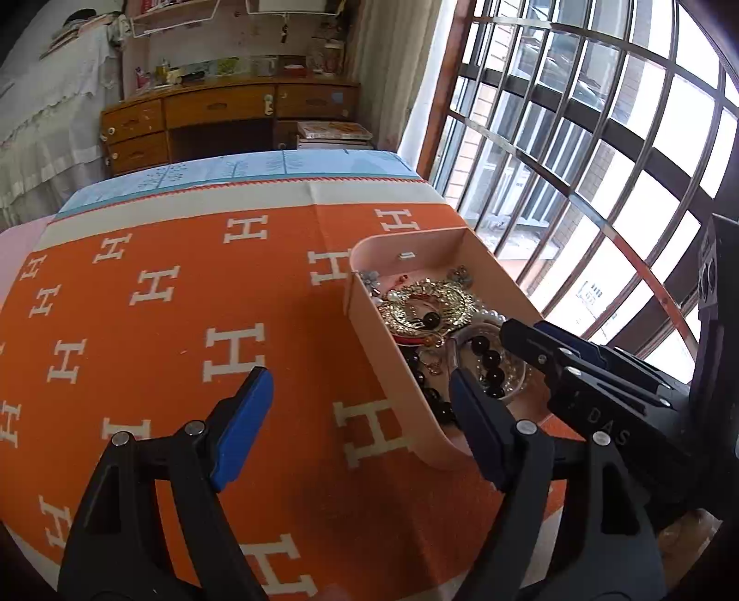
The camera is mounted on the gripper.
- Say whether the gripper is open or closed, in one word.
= Open
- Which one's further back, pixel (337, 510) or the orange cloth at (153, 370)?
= orange cloth at (153, 370)
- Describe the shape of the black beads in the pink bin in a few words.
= Round, like small balls.
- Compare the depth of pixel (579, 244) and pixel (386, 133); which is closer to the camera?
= pixel (579, 244)
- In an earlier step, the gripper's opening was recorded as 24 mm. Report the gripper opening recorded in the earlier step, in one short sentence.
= The recorded gripper opening was 24 mm.
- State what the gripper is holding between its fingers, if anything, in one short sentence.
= The gripper is not holding anything.
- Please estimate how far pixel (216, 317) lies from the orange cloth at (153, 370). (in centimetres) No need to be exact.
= 7
